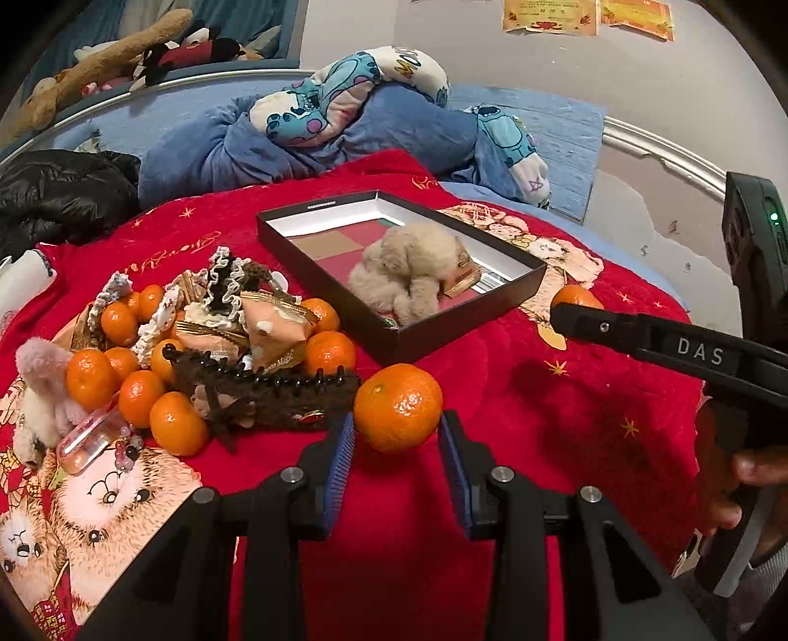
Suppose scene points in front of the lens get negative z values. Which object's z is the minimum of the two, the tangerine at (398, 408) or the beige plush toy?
The beige plush toy

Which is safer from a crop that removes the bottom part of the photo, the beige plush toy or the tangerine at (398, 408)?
The beige plush toy

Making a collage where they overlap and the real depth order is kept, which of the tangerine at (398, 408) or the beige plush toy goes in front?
The tangerine

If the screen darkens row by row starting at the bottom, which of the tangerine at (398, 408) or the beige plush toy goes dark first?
The tangerine

